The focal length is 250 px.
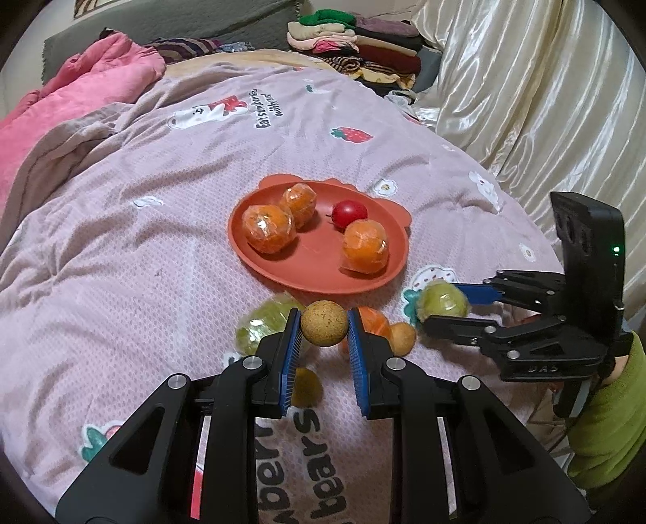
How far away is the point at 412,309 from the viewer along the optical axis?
0.657 ft

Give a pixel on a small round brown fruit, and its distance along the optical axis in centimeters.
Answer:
(324, 330), 10.6 centimeters

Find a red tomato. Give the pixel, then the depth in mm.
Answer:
[350,212], 229 mm

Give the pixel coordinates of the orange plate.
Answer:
(282, 274)

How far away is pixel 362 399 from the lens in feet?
0.236

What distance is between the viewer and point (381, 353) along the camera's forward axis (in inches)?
3.39

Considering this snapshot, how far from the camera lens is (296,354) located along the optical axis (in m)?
0.096

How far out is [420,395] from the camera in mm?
61

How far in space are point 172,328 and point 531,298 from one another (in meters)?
0.279

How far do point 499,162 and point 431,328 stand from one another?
1.510m

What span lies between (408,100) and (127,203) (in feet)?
5.319

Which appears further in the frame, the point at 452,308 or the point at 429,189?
the point at 429,189

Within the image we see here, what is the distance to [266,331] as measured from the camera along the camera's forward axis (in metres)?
0.136

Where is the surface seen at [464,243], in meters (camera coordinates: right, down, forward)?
(0.169, -0.017, 0.262)

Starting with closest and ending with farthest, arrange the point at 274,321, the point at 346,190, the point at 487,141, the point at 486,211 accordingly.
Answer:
1. the point at 274,321
2. the point at 346,190
3. the point at 486,211
4. the point at 487,141

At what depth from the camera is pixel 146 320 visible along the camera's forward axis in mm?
140

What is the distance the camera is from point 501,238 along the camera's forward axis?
291 mm

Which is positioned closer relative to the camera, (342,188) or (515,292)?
(515,292)

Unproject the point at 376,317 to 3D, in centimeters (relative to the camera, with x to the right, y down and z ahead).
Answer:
(3.6, 3.9, 15.8)

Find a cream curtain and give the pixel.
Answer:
[544, 100]

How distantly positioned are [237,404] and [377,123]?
20.07 inches
